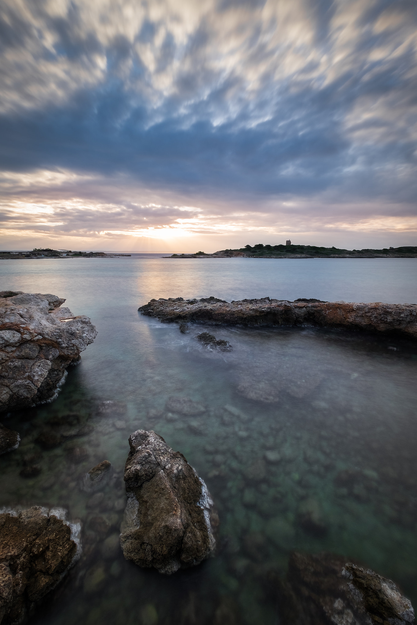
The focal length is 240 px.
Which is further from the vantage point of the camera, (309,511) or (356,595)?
(309,511)

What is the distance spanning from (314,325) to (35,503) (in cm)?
1136

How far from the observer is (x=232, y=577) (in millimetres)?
2719

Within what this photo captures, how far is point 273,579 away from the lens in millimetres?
2689

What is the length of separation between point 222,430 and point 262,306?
815cm

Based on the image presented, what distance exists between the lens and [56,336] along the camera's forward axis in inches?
245

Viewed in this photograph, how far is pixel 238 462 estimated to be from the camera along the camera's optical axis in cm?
417

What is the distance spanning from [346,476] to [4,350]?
7026mm

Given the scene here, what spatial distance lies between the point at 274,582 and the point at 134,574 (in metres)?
1.59

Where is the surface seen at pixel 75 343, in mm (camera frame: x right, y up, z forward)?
(-3613, -843, 6527)

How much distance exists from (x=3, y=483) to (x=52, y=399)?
2.39 meters

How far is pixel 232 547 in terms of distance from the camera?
117 inches

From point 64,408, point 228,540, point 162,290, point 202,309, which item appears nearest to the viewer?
point 228,540

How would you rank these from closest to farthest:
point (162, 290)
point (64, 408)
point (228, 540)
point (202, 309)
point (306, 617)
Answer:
point (306, 617) → point (228, 540) → point (64, 408) → point (202, 309) → point (162, 290)

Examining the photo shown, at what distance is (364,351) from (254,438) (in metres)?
6.27

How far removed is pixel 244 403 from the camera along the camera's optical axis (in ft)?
19.0

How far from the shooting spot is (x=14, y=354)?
530 cm

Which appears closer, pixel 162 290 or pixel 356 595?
pixel 356 595

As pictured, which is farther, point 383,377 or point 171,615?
point 383,377

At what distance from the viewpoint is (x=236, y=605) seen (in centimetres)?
253

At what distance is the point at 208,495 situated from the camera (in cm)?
359

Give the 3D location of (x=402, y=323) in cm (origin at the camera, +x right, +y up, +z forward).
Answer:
(763, -43, 946)

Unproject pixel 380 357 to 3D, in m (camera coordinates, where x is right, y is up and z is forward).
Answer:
(5.85, -1.53, 8.16)
